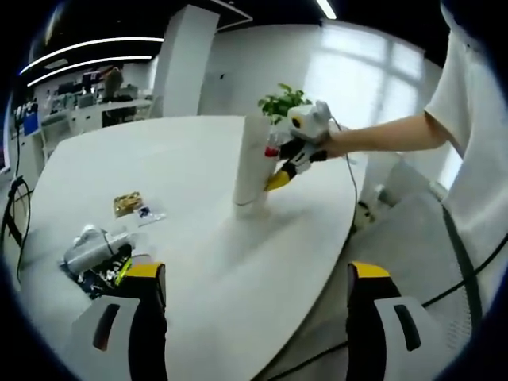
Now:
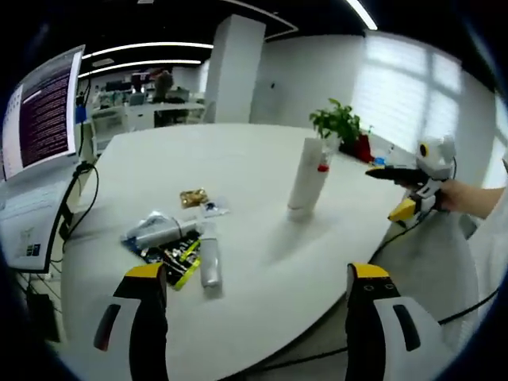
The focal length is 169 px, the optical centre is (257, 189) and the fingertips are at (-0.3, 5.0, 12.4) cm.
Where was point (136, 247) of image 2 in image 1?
[71, 272]
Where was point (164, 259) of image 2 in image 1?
[100, 283]
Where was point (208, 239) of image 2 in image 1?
[139, 255]
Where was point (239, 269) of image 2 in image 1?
[182, 288]
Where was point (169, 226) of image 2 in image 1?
[98, 243]
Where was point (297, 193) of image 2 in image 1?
[242, 185]
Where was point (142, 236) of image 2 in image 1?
[73, 258]
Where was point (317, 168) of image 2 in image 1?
[265, 153]
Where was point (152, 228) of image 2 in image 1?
[84, 247]
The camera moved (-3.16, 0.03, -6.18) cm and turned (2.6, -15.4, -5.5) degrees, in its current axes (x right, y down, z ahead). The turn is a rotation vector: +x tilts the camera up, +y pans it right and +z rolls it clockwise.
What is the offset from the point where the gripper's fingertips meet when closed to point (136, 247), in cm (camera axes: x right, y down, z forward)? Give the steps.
Match in image 1: (71, 272)
Lens distortion: too large to triangulate
Depth ~ 22.9 cm
Right of the camera ~ -21.4 cm
Down from the camera ~ 10.2 cm
From the fingertips = (right, down, depth) - fingertips = (-21.4, 10.2, 22.9) - (-0.3, 5.0, 12.4) = (-21.1, 5.2, 10.5) cm
Would closing now pinch that exact spot? no
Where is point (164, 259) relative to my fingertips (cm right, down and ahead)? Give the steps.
Match in image 1: (100, 283)
Lens distortion: too large to triangulate
Depth ~ 23.0 cm
Right of the camera ~ -15.2 cm
Down from the camera ~ 11.4 cm
From the fingertips = (right, down, depth) - fingertips = (-15.2, 11.4, 23.0) - (-0.3, 5.0, 12.4) = (-14.9, 6.4, 10.6) cm
Would closing now pinch that exact spot? no
